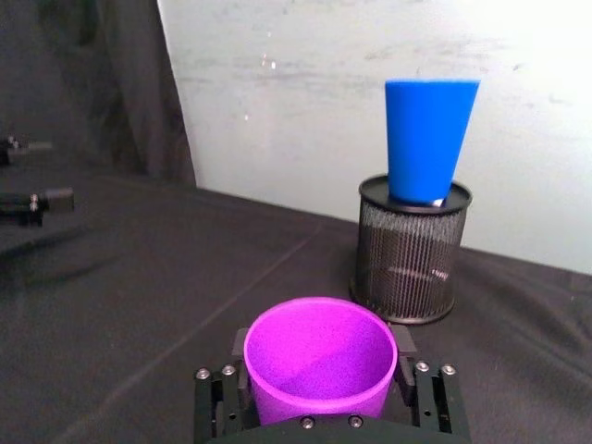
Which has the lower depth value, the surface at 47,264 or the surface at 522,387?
The nearer one is the surface at 522,387.

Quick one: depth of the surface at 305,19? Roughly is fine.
Looks like 70 cm.

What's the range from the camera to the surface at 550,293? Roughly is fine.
About 32 cm.

